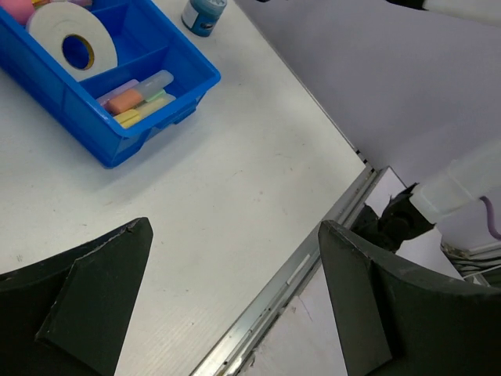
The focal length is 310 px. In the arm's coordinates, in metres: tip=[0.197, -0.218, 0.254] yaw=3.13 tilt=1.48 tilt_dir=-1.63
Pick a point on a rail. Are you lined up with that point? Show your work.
Rail: pixel (314, 267)
Spot straight below the gripper: (116, 313)
Error right in the image ≈ 0.285 m
Error up in the image ≈ 0.104 m
Image right, in the arm's axes = (cos(yaw), sin(yaw)) = (cos(3.13), sin(3.13)) = (-1.000, 0.012)
Image up, in the arm's axes = (-sin(yaw), cos(yaw)) = (-0.012, -1.000)
Move = error right * image right + error up * image up = 0.285 * (-1.000, 0.012) + 0.104 * (-0.012, -1.000) = (-0.286, -0.101) m
New position = tip + move = (0.197, -0.218) + (-0.286, -0.101) = (-0.089, -0.319) m
Distance to move = sqrt((-0.286)^2 + (-0.101)^2) = 0.303 m
Lined up (within 0.02 m)? 0.303 >= 0.02, so no
